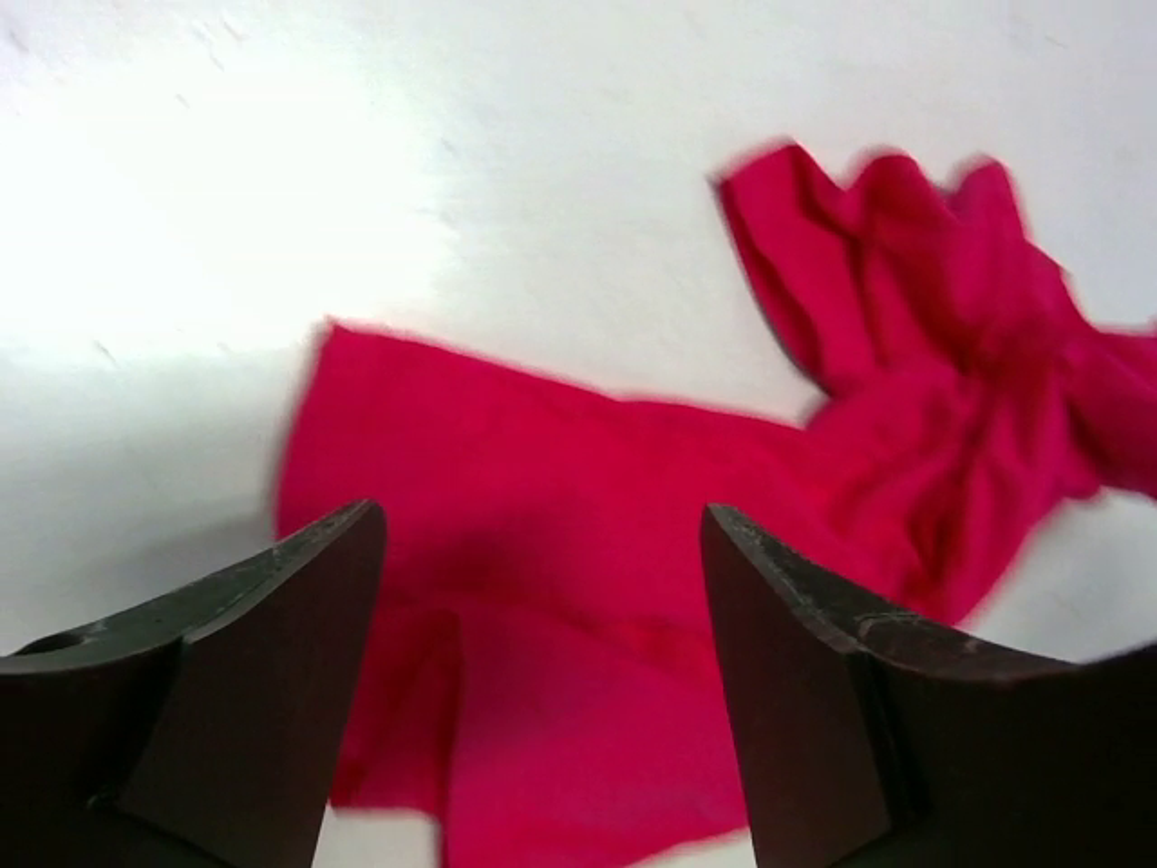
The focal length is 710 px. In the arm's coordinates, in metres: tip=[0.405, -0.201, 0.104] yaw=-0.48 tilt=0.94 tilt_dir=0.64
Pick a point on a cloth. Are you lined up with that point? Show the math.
Cloth: pixel (539, 700)
Where the gripper would land if lowered vertically: (411, 478)
Gap right in the picture ≈ 0.036 m
Gap up in the picture ≈ -0.073 m
Picture right, in the arm's axes = (cos(yaw), sin(yaw)) = (cos(-0.48), sin(-0.48)) = (0.887, -0.462)
Picture up, in the arm's axes = (-sin(yaw), cos(yaw)) = (0.462, 0.887)
Move = gap right * picture right + gap up * picture up = 0.036 * (0.887, -0.462) + (-0.073) * (0.462, 0.887) = (-0.002, -0.081) m
New position = tip + move = (0.405, -0.201) + (-0.002, -0.081) = (0.403, -0.282) m
Length of the move = sqrt((-0.002)^2 + (-0.081)^2) = 0.081 m
Lined up (within 0.02 m)? 0.081 >= 0.02, so no
